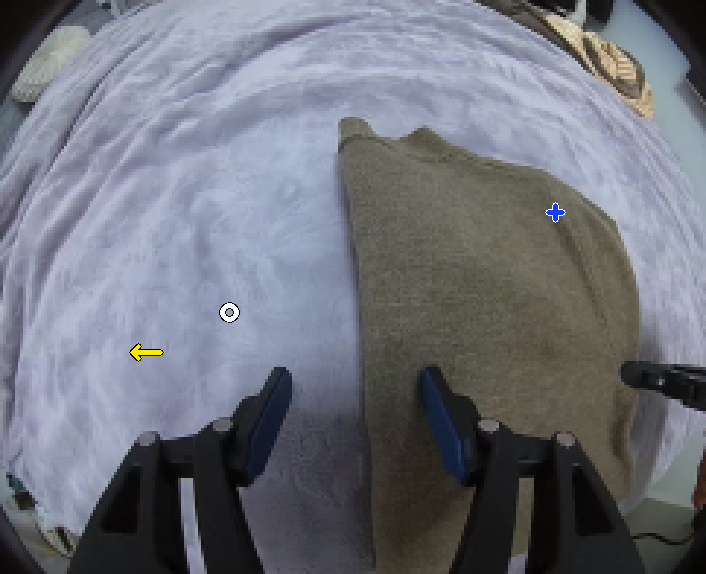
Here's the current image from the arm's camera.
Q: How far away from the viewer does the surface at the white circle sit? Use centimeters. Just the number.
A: 16.2
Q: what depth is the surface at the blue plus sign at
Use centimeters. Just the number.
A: 14.7
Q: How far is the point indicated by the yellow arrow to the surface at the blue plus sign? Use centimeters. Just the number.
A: 31.9
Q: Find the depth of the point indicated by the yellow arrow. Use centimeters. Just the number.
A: 14.7
